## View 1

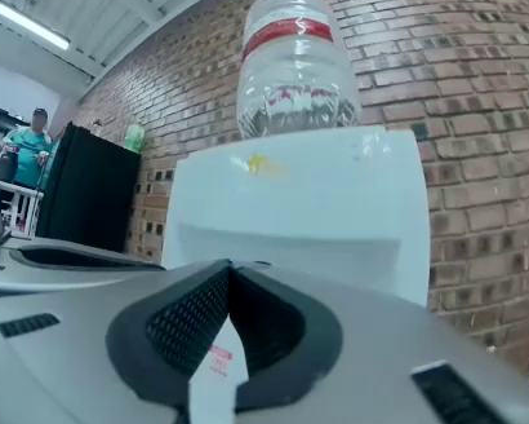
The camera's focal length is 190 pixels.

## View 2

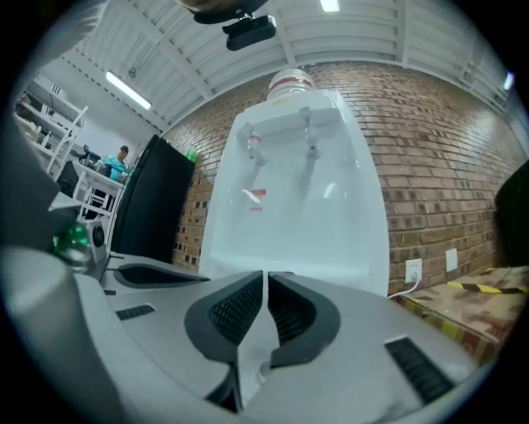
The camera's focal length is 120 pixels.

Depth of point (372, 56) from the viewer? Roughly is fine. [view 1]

46 cm

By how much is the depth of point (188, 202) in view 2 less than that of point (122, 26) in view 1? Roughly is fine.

41 cm

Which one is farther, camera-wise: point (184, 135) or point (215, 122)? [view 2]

point (184, 135)

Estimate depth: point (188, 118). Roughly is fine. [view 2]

158 cm

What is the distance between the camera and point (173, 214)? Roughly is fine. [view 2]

77 cm

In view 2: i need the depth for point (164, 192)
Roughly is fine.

69 cm

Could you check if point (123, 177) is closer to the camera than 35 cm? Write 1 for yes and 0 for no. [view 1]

0

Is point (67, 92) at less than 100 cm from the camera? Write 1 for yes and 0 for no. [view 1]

0

